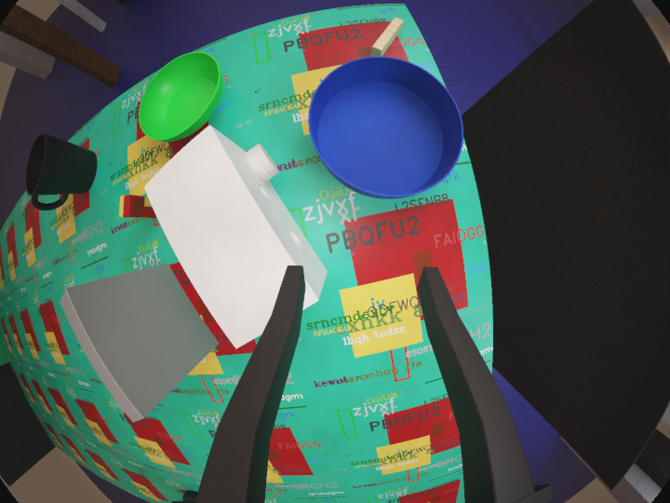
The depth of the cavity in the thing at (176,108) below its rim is 3.0 centimeters.
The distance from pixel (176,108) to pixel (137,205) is 11.7 centimeters.
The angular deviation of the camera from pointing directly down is 6 degrees.
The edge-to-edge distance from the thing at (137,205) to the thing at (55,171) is 12.8 centimeters.
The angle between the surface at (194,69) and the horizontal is 54 degrees.
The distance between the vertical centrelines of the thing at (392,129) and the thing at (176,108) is 20.5 centimeters.
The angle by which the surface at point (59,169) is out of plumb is 5 degrees.
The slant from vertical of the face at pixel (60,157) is 5 degrees.
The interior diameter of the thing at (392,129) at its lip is 12.2 centimeters.
